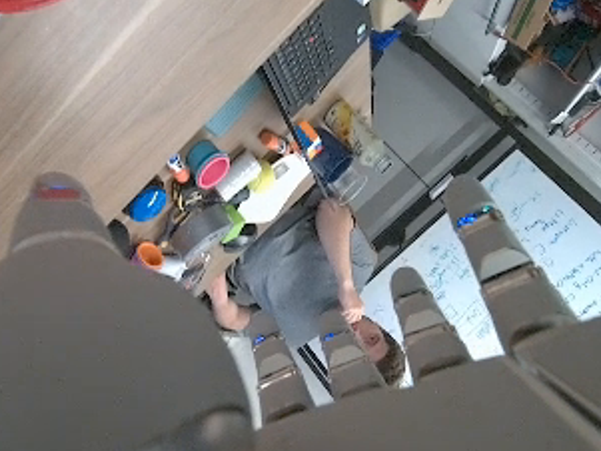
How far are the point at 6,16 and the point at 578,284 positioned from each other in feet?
6.597

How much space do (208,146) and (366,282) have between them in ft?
3.890

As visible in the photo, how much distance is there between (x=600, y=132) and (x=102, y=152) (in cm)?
207.9

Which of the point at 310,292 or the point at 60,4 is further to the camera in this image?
the point at 310,292

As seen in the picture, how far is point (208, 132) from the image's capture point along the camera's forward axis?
0.787 meters

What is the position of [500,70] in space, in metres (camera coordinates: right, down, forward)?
(0.809, -0.575, 2.044)

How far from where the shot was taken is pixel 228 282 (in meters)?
1.551

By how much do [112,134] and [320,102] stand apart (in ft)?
2.017

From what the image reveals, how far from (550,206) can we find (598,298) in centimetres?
36.3

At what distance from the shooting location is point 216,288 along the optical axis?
1401 millimetres

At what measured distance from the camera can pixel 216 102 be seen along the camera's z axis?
550 mm

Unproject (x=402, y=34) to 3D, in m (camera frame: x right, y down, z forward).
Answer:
(0.449, -0.792, 2.225)

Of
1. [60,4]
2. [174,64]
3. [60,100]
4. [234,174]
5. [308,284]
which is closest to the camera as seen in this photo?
[60,4]

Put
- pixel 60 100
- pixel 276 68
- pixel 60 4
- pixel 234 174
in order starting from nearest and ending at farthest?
pixel 60 4 < pixel 60 100 < pixel 276 68 < pixel 234 174

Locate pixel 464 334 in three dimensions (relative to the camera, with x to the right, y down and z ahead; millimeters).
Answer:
(648, 412, 1850)

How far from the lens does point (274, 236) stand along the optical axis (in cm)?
149.5

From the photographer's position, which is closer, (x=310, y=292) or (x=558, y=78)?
(x=310, y=292)

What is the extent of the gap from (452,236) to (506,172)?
31.6 cm

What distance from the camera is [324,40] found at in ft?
2.736

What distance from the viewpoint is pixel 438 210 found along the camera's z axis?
6.576 ft

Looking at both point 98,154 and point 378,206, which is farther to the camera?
point 378,206

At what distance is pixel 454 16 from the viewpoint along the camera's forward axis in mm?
1952

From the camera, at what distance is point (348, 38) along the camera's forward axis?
0.888 metres
